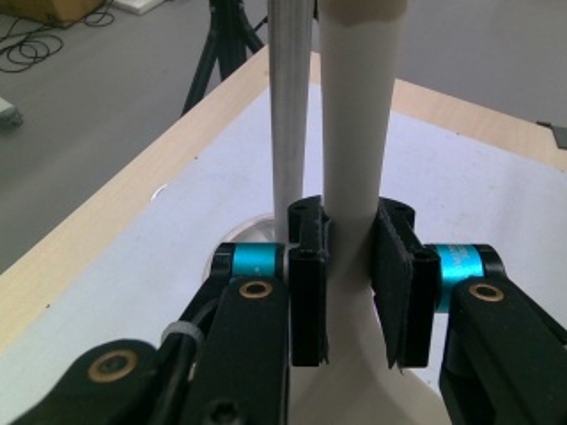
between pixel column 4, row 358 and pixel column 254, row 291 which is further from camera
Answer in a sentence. Comparing how far pixel column 4, row 358 and pixel column 254, row 291 are from the camera, the farther is pixel column 4, row 358.
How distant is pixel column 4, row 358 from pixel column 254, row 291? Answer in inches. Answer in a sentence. The direct distance between pixel column 254, row 291 and pixel column 4, row 358 works out to 12.9 inches.
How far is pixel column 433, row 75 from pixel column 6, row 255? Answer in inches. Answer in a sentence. In the real scene, pixel column 433, row 75 and pixel column 6, row 255 are separated by 65.9 inches, point to point.
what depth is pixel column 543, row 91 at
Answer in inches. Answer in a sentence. The distance from the camera to pixel column 543, row 91 is 62.0 inches.
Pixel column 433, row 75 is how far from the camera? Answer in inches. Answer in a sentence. The estimated depth of pixel column 433, row 75 from the camera is 64.1 inches.
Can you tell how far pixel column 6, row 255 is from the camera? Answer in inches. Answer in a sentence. In this image, the depth of pixel column 6, row 255 is roughly 43.2 inches.
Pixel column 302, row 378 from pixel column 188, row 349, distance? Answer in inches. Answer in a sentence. Going straight from pixel column 302, row 378 to pixel column 188, row 349 covers 1.8 inches.
